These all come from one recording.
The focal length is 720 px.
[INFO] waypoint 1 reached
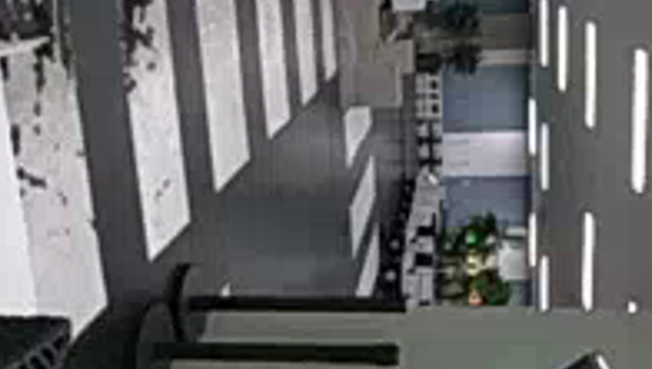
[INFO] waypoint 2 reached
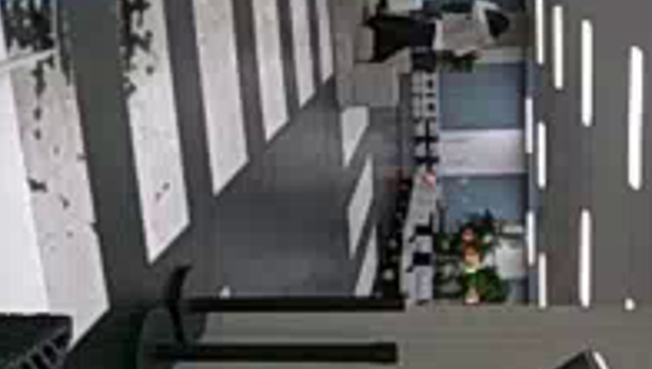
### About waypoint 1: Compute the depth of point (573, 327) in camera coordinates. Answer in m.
approximately 2.96 meters

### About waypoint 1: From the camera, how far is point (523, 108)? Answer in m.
approximately 14.04 meters

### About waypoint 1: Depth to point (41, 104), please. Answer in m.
approximately 1.95 meters

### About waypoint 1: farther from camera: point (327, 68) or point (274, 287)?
point (327, 68)

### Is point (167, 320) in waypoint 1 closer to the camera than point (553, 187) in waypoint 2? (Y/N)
Y

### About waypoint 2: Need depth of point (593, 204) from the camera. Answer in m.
approximately 8.13 meters

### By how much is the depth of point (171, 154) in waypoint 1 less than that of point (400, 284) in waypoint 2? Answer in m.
6.67 meters

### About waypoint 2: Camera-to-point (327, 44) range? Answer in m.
approximately 6.16 meters

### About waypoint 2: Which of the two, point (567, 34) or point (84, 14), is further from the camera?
point (567, 34)

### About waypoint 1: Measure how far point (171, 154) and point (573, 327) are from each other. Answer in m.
approximately 1.75 meters

